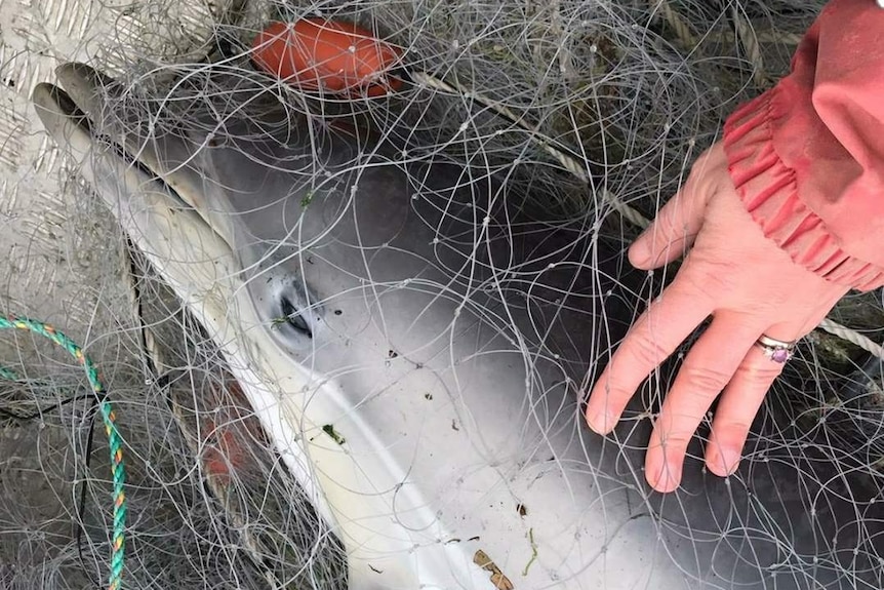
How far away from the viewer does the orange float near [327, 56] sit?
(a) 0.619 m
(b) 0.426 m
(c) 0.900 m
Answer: (a)
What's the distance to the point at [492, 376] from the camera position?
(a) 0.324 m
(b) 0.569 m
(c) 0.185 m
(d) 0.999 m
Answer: (b)
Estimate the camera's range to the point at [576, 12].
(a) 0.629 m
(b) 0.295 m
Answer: (a)
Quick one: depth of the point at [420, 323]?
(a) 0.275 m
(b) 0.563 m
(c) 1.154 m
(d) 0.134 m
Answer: (b)
